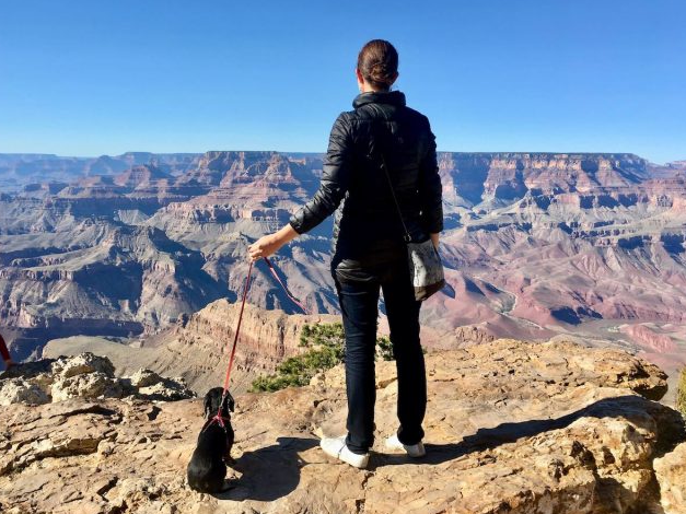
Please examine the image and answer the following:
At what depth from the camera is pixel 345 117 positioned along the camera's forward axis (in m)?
3.38

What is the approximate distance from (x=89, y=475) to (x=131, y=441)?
2.30 ft

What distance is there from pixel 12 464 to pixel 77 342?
79.9 metres

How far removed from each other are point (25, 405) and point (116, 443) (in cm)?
238

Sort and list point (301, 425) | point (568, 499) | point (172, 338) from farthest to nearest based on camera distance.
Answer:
1. point (172, 338)
2. point (301, 425)
3. point (568, 499)

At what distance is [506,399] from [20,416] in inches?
237

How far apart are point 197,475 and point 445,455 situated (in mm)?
2115

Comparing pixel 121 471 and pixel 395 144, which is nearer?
pixel 395 144

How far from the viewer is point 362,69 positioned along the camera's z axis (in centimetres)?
343

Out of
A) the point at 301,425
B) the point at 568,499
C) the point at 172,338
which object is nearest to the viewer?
the point at 568,499

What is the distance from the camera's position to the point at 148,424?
551 centimetres

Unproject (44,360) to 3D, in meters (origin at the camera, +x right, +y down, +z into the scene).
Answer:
(-7.00, 2.42, 10.93)

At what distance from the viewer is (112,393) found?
8.64m

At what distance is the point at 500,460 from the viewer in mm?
3858

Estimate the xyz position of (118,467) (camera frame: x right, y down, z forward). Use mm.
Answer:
(-2129, 1998, 4432)

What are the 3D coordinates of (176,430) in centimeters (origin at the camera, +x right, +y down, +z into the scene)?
(-190, 198, 533)

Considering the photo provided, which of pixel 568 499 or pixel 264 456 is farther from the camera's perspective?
pixel 264 456

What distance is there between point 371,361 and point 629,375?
4249 mm

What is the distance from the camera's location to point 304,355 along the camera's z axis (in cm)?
1706

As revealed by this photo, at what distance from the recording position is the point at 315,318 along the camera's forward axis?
49619 millimetres

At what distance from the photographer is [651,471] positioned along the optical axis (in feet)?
13.4

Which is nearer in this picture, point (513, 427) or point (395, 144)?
point (395, 144)

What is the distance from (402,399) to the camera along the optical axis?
4.03m
